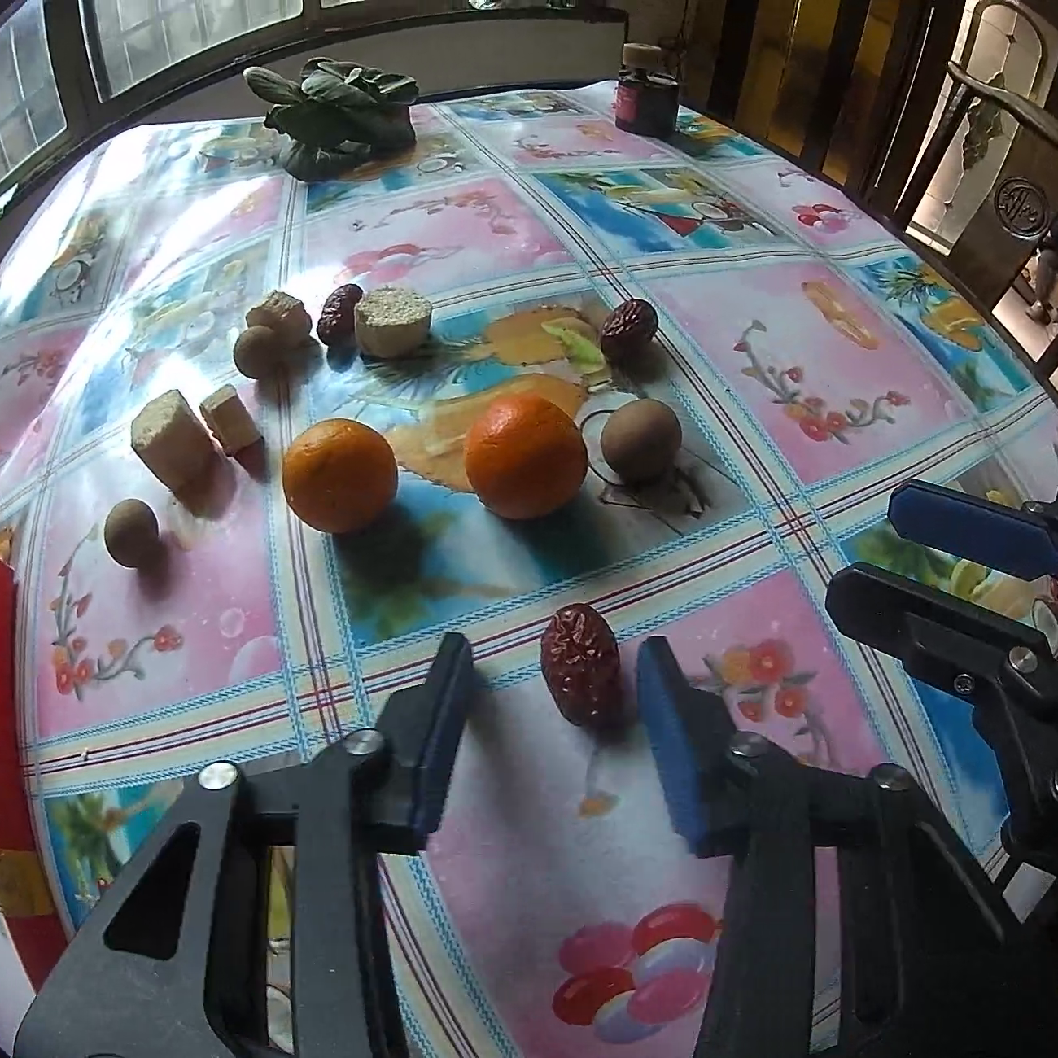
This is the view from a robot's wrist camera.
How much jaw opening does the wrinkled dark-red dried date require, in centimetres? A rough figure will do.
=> About 2 cm.
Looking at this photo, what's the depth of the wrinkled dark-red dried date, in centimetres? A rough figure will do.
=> About 11 cm.
